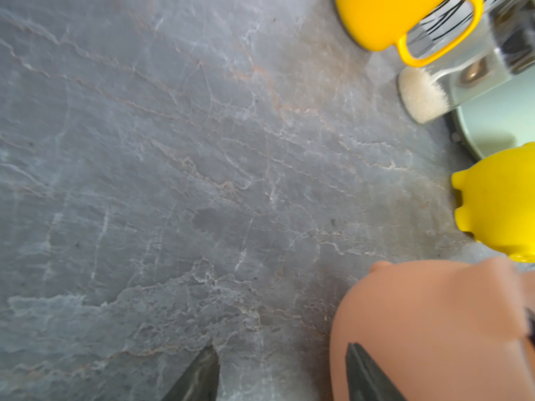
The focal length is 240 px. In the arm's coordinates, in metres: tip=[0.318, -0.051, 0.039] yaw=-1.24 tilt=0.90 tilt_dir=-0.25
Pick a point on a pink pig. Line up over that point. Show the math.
Pink pig: pixel (441, 326)
Going straight down, the gripper lands at: (243, 336)
Offset right in the picture ≈ 0.041 m
Offset up in the picture ≈ 0.011 m
Picture right, in the arm's axes = (cos(yaw), sin(yaw)) = (cos(-1.24), sin(-1.24)) = (0.325, -0.946)
Picture up, in the arm's axes = (-sin(yaw), cos(yaw)) = (0.946, 0.325)
Move = offset right × picture right + offset up × picture up = 0.041 × (0.325, -0.946) + 0.011 × (0.946, 0.325) = (0.024, -0.035) m
Target = tip + move = (0.318, -0.051) + (0.024, -0.035) = (0.342, -0.086) m
Distance to move = √(0.024² + (-0.035)²) = 0.042 m
Lined up before moving (within 0.02 m)? 0.042 ≥ 0.02, so no
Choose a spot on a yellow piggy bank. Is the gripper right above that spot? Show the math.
Yellow piggy bank: pixel (523, 204)
Going straight down, the gripper lands at: (243, 336)
Offset right in the picture ≈ 0.266 m
Offset up in the picture ≈ 0.095 m
Picture right, in the arm's axes = (cos(yaw), sin(yaw)) = (cos(-1.24), sin(-1.24)) = (0.325, -0.946)
Picture up, in the arm's axes = (-sin(yaw), cos(yaw)) = (0.946, 0.325)
Move = offset right × picture right + offset up × picture up = 0.266 × (0.325, -0.946) + 0.095 × (0.946, 0.325) = (0.176, -0.221) m
Target = tip + move = (0.318, -0.051) + (0.176, -0.221) = (0.494, -0.272) m
Distance to move = √(0.176² + (-0.221)²) = 0.283 m
Lined up (within 0.02 m)? 0.283 ≥ 0.02, so no
